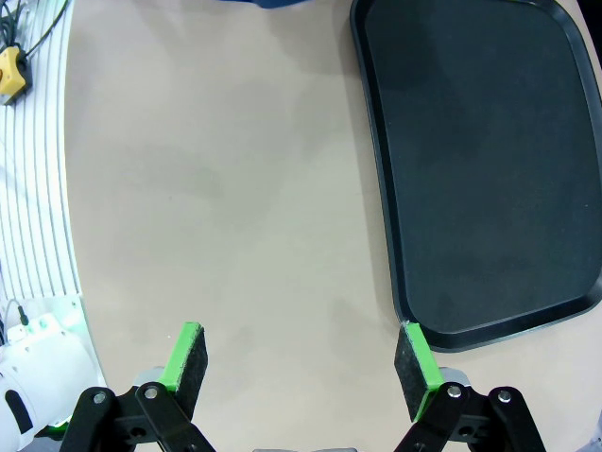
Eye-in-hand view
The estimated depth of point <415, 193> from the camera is 27.2 centimeters.
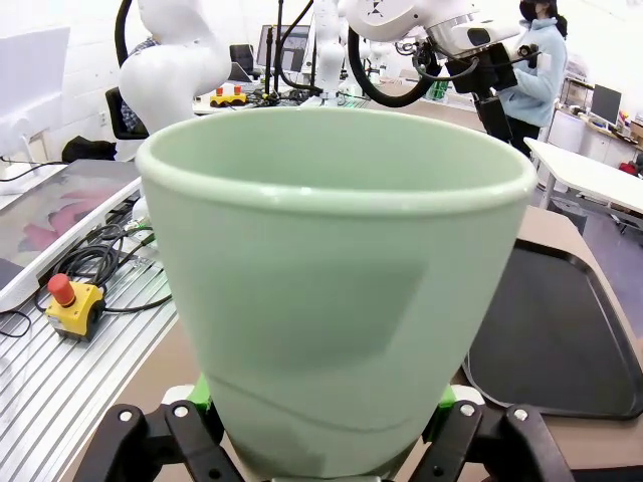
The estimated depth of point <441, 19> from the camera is 38.6 centimeters.
